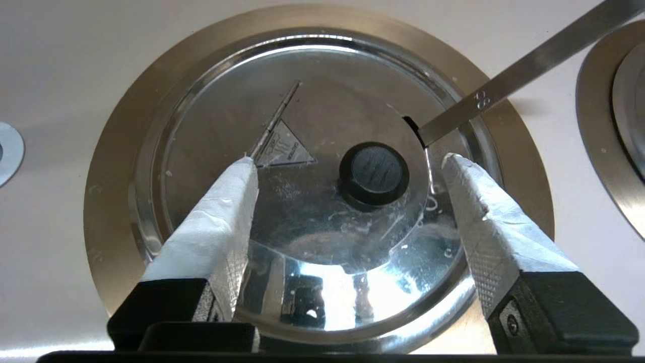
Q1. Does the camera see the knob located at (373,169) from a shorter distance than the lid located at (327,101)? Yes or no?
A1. yes

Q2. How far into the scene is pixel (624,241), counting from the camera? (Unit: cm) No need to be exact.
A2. 22 cm, roughly.

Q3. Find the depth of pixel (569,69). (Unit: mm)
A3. 276 mm, roughly.

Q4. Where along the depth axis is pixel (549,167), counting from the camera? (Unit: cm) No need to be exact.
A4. Approximately 24 cm.

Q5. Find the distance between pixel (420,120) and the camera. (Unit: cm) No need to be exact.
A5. Maybe 24 cm.

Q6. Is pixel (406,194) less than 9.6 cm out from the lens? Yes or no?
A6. no

